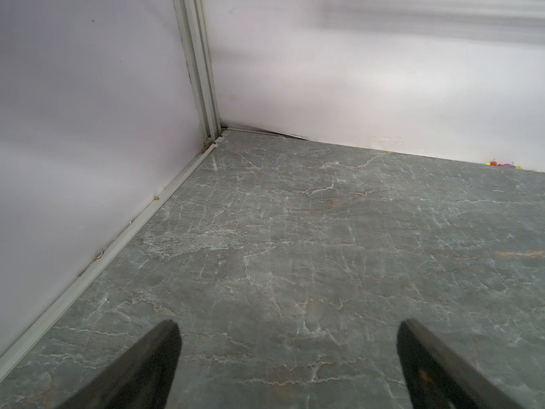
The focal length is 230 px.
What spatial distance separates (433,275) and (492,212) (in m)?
0.151

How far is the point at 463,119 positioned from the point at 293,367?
43.5 centimetres

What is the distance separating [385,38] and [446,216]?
0.263 metres

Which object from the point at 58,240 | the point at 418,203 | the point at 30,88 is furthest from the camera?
the point at 418,203

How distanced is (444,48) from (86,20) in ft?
1.509

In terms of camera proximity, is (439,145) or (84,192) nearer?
(84,192)

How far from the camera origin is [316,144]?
42.2cm

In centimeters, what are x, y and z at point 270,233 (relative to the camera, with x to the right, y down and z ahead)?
(-0.2, 3.2, 27.2)

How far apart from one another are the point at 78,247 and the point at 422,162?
1.633 feet

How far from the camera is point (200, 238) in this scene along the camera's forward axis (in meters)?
0.269

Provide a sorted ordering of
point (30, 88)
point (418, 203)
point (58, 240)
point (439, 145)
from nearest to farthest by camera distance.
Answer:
point (30, 88) < point (58, 240) < point (418, 203) < point (439, 145)

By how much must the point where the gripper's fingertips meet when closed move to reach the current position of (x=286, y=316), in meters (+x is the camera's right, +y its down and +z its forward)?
(0.007, 0.043, 0.107)

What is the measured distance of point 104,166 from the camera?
0.296 meters

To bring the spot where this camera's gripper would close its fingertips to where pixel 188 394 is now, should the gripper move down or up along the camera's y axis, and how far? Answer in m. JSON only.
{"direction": "down", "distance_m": 0.076}

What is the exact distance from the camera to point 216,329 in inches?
7.78

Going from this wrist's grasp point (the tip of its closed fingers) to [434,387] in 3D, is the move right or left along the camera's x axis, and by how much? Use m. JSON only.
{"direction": "right", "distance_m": 0.046}

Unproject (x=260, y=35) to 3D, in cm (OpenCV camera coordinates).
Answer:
(-1.8, -26.4, 38.0)

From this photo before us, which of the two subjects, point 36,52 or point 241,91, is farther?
point 241,91

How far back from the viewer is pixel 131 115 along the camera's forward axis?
1.060 feet

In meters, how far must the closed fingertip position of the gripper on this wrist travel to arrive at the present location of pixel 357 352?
0.121

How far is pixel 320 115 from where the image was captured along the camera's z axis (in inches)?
16.78

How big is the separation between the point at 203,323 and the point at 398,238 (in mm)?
221

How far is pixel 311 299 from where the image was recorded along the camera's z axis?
0.213 m

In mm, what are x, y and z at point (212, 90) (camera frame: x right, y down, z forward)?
(-115, -209, 453)

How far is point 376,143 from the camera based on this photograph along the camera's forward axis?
424 mm

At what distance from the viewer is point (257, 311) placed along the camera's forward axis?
207mm
